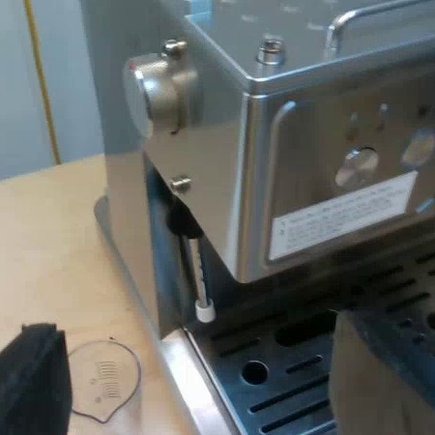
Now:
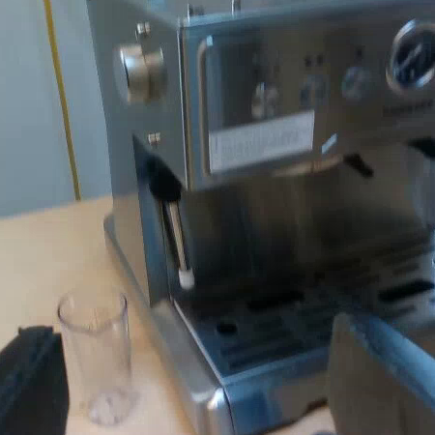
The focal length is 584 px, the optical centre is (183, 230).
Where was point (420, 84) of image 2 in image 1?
out of view
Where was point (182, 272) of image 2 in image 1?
[201, 308]
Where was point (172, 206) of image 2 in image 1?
[192, 242]
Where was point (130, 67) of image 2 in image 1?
[151, 91]
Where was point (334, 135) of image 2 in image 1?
[433, 196]
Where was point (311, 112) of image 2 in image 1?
[413, 173]
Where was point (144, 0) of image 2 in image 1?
[177, 7]
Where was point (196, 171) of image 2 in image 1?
[251, 261]
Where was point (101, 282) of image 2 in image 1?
[94, 281]
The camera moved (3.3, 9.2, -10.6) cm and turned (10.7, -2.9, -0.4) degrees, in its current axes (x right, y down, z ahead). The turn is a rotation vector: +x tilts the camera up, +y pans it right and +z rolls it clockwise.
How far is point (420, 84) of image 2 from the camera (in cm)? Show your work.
Match in image 1: out of view, so can't triangulate
Depth by eye ≈ 36.9 cm
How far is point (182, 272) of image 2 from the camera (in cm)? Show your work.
Match in image 1: (201, 308)
Lens distortion: small
With the camera's turn undone = (201, 308) rotated by (-10.7, 2.9, 0.4) degrees = (231, 424)
Disparity in y = 424 − 272 = 152 px
Pixels from centre = 424 − 230 = 194 px
Depth = (focal length × move down − pixels from centre × move ahead) / disparity = (584 × 9.2 − 194 × (-10.6)) / 152 = (5372.8 − (-2056.4)) / 152 = 7429.2 / 152 = 48.9 cm
